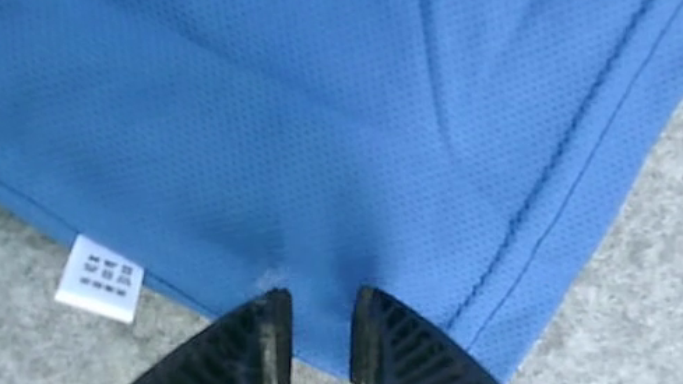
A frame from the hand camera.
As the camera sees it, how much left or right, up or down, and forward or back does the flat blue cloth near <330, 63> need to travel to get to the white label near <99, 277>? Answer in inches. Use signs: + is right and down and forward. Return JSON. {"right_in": -2.1, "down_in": 1.9, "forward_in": 0.1}
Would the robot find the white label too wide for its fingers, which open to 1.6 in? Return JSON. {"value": false}
